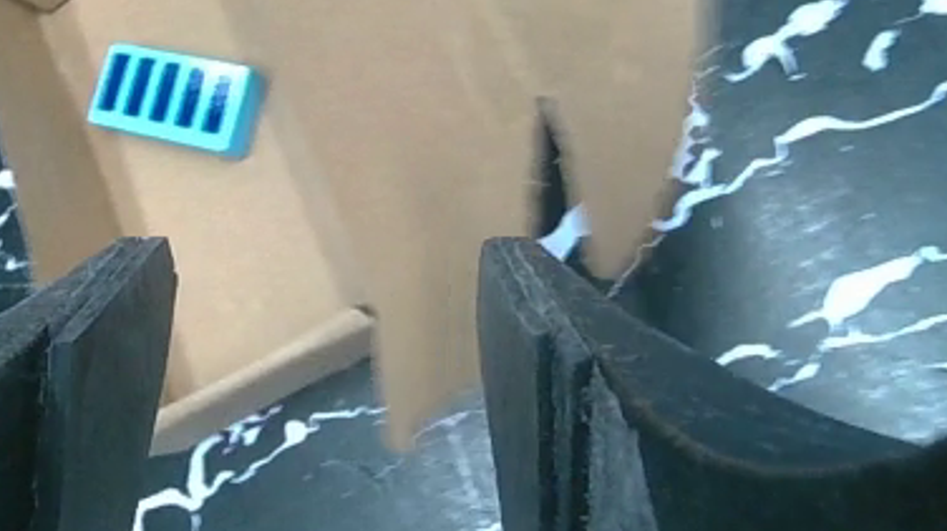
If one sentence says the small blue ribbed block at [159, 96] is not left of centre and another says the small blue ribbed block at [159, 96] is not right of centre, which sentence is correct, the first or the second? The second
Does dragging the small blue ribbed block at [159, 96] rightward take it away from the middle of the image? No
